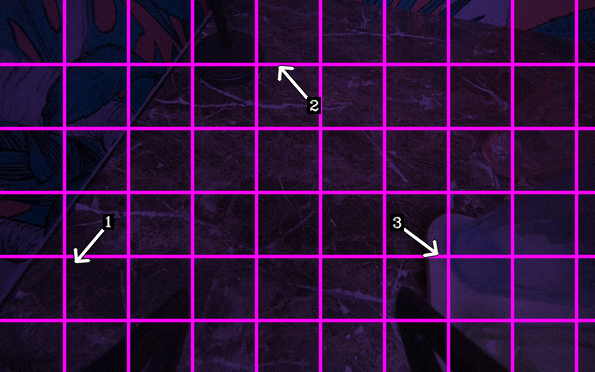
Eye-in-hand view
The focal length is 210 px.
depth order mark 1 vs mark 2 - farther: mark 2
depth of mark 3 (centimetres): 21.8
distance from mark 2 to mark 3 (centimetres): 32.4
